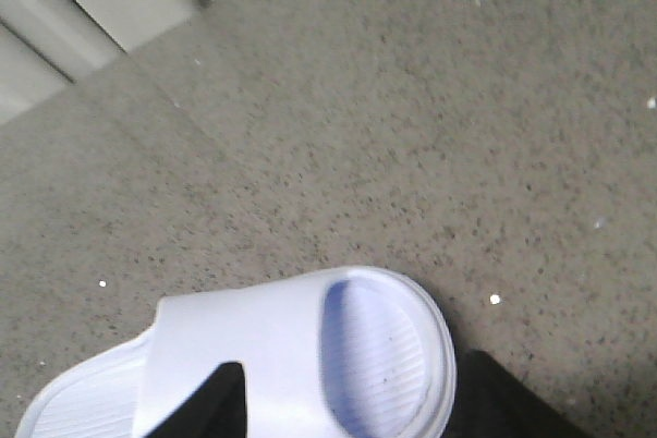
Operator: If the hand keeps moving straight where it points, how far until the fingertips are level with the slipper at column 342, row 349? Give it in inches. Digits only.
Robot: 4.2
